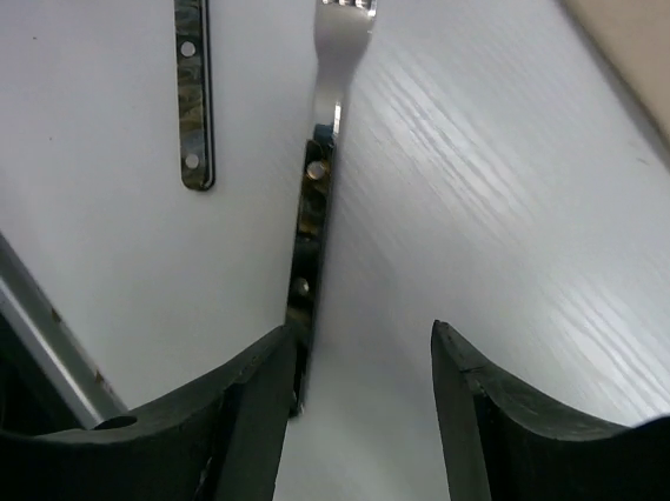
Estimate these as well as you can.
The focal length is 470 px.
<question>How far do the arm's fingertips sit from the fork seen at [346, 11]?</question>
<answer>Around 12.6 cm, I'd say.</answer>
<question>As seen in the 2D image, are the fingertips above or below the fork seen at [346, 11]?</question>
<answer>In the 2D image, the fingertips are below the fork seen at [346, 11].</answer>
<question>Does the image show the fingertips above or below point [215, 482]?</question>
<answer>In the image, the fingertips are above point [215, 482].</answer>
